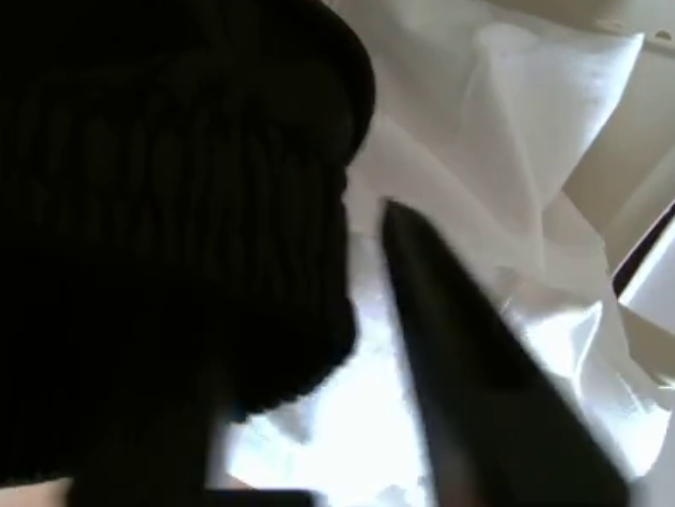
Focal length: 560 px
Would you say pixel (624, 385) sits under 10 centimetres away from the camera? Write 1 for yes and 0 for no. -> 0
